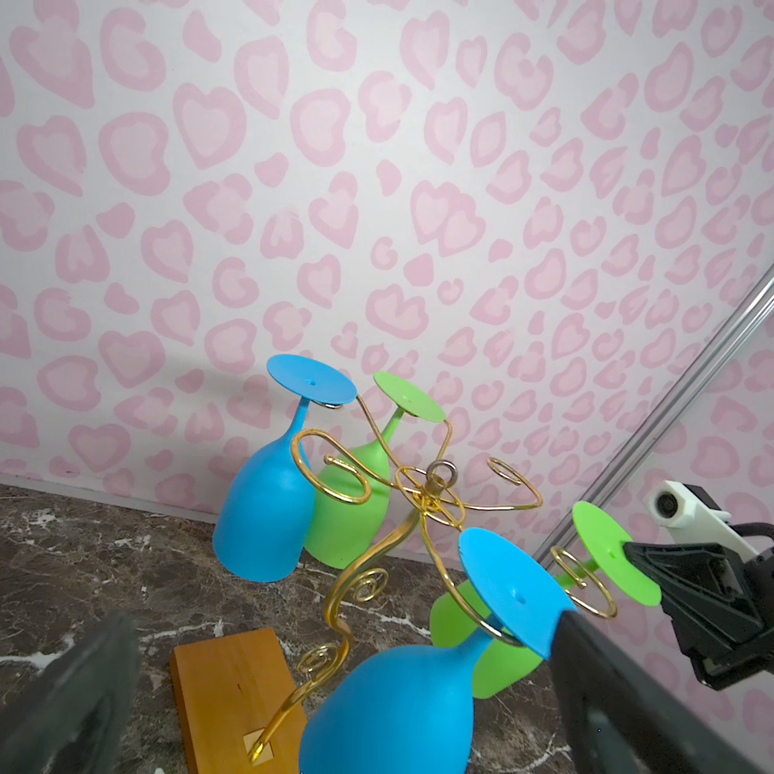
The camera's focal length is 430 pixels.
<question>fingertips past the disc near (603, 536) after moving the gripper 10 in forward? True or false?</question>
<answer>true</answer>
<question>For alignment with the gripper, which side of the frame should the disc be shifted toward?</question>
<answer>left</answer>
